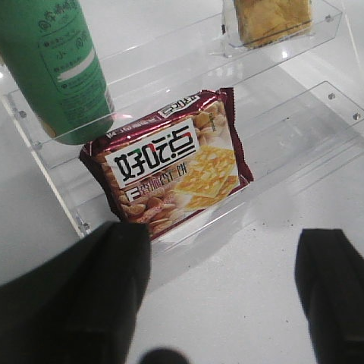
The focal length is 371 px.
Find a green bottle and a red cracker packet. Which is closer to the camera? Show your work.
Green bottle: at (51, 64), depth ≈ 26.7 cm
Red cracker packet: at (169, 163), depth ≈ 33.0 cm
Compare the depths: 26.7 < 33.0
Closer: green bottle
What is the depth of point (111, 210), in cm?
33.6
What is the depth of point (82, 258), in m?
0.090
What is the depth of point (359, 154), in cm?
45.3
